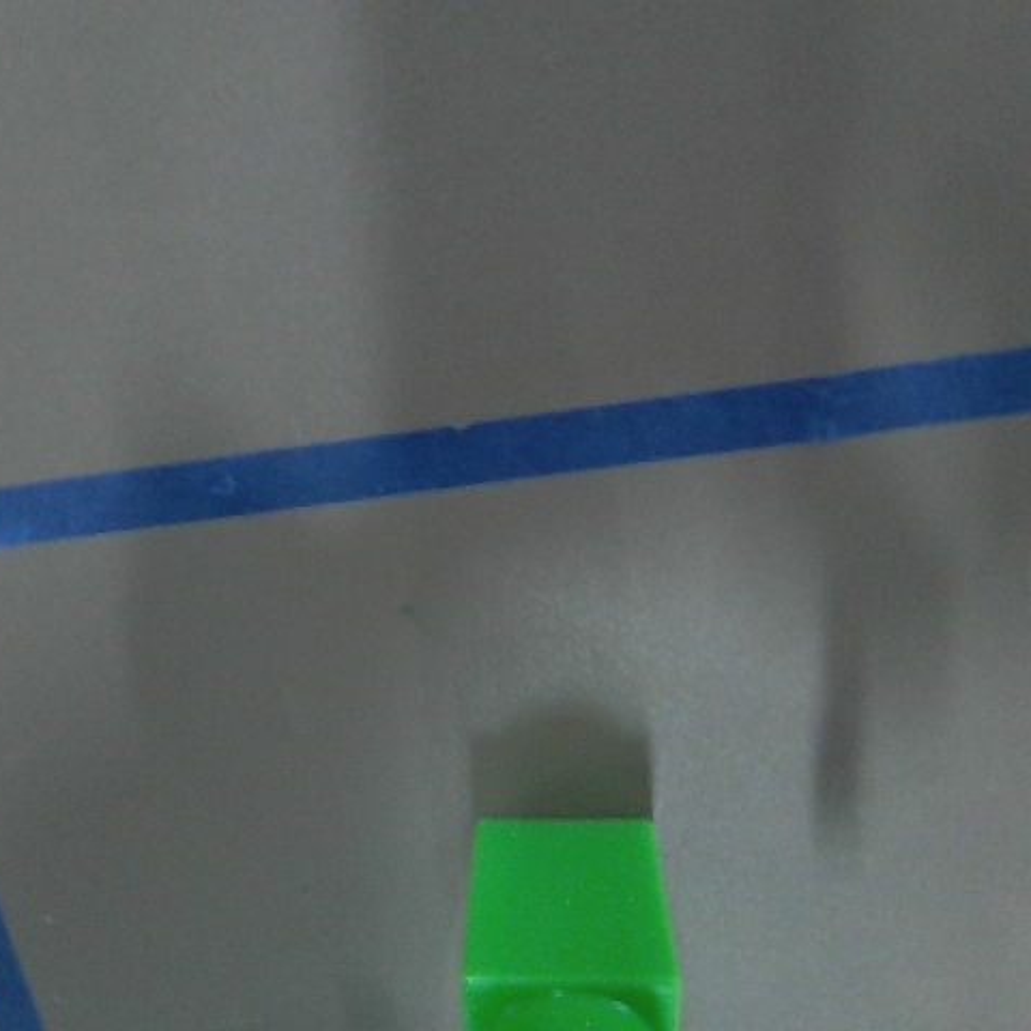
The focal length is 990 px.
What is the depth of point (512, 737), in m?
0.177
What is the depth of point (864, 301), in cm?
15.1
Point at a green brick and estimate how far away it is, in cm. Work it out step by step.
Location: (572, 944)
Endpoints: (469, 925), (669, 925)
Apparent size = 669 - 469 = 200 px
Real size ≈ 3.1 cm
Depth = focal length · real size / apparent size = 990 · 3.1 / 200 = 15.3 cm
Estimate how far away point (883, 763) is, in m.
0.175
